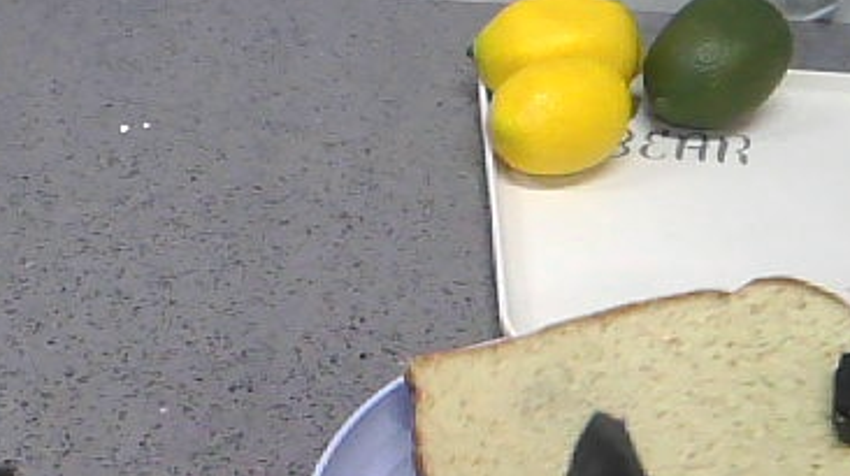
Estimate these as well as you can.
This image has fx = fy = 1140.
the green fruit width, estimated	64 mm
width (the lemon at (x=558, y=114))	66 mm
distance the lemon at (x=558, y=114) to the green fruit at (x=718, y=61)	99 mm
